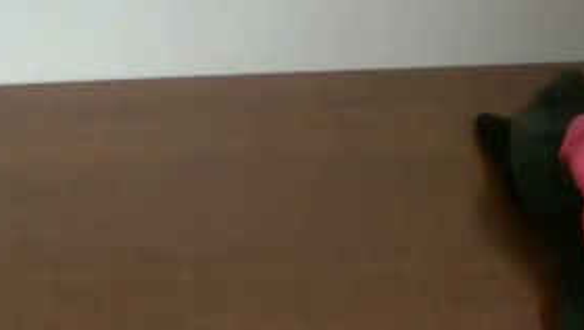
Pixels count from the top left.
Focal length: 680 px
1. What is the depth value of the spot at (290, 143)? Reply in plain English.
Measured from the camera, the spot at (290, 143) is 51.5 cm away.
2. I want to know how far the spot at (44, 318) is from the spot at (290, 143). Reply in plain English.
The straight-line distance between the spot at (44, 318) and the spot at (290, 143) is 23.8 cm.
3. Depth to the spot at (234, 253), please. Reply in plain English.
Looking through the camera, the spot at (234, 253) is about 39.7 cm away.
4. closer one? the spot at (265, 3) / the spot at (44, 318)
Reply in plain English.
Between the spot at (265, 3) and the spot at (44, 318), the lens is nearest to the spot at (44, 318).
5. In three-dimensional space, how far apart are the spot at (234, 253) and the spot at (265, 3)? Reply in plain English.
The direct distance between the spot at (234, 253) and the spot at (265, 3) works out to 28.0 cm.
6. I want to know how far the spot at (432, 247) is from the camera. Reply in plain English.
From the lens, the spot at (432, 247) is about 41.6 cm away.
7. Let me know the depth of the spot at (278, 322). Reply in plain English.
The camera's distance to the spot at (278, 322) comes out to 35.1 cm.
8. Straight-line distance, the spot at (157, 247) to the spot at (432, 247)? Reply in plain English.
The Euclidean distance from the spot at (157, 247) to the spot at (432, 247) measures 16.0 cm.
